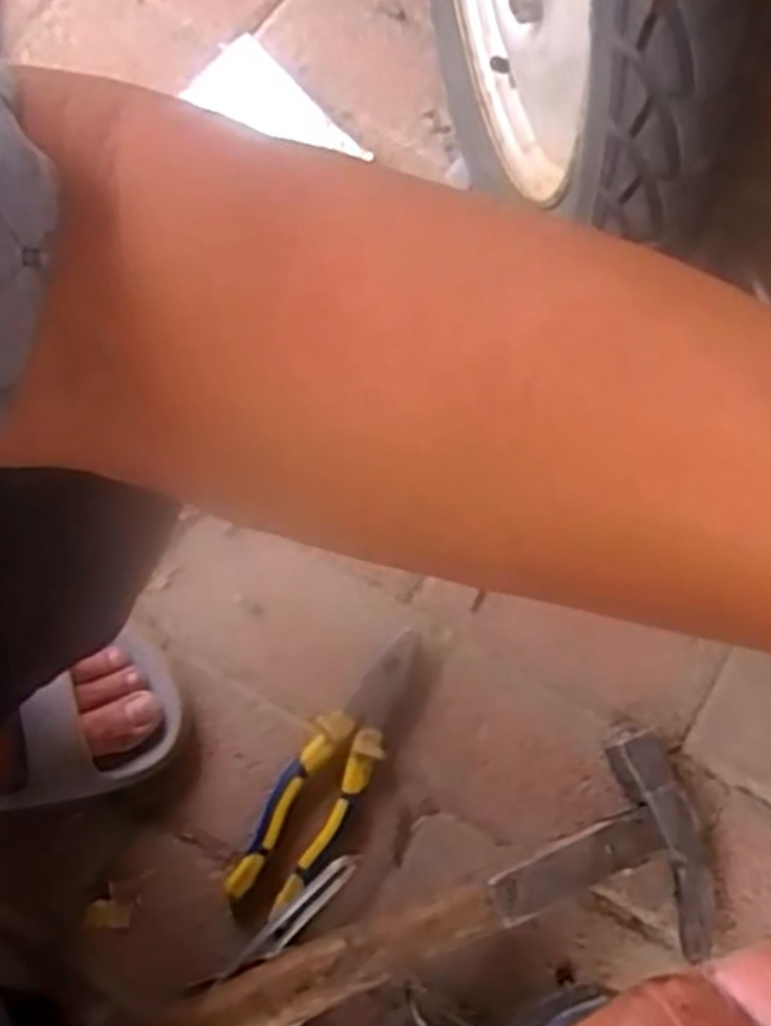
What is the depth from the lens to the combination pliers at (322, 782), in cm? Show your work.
Opposite edges: (403, 634), (249, 933)
Real size across the line of sight ~ 21.2 cm
Apparent size = sqrt((403 - 249)**2 + (933 - 634)**2) = 336 px
Focal length ~ 960 px
Distance from the camera = focal length * real size / apparent size = 960 * 21.2 / 336 = 60.6 cm
